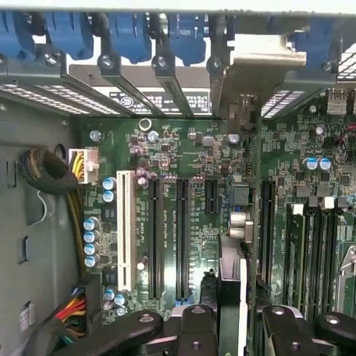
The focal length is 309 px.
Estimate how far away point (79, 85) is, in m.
0.13
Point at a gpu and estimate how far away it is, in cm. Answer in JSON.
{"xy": [232, 312], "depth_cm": 12.4}
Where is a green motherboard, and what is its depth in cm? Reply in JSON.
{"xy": [203, 155], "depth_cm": 22.5}
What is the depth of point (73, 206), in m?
0.22
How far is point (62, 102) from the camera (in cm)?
16.4
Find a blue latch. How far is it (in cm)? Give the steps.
Position in the image: (129, 35)
Opposite edges: (111, 40), (147, 33)
Size in pixels = sqrt((147 - 111)^2 + (40 - 33)^2) = 37 px
Actual size ≈ 1.2 cm
Distance from the camera = focal length * actual size / size in pixels = 309 * 1.2 / 37 = 10.0 cm
